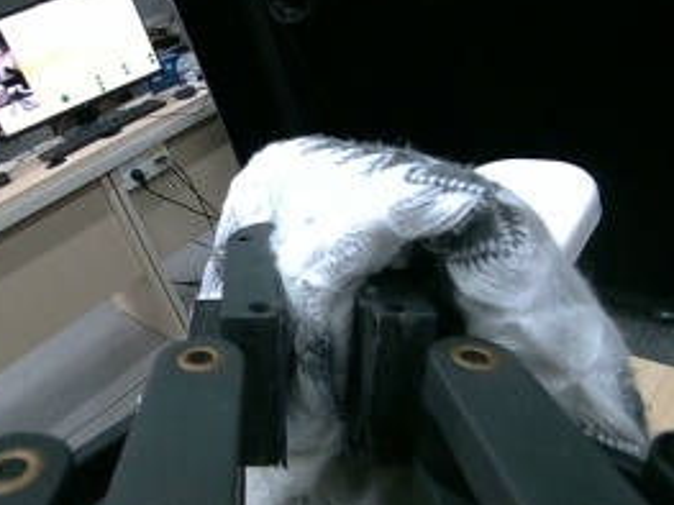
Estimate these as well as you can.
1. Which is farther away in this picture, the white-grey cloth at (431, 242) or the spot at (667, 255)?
I think the spot at (667, 255).
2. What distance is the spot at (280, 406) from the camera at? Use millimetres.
It's about 80 mm away.
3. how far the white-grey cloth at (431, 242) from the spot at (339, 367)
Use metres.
approx 0.023 m
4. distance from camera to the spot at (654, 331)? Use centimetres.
141.0 cm, roughly.
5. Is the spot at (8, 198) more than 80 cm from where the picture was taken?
Yep.
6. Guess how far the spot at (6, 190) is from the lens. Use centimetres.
Close to 145.8 cm.
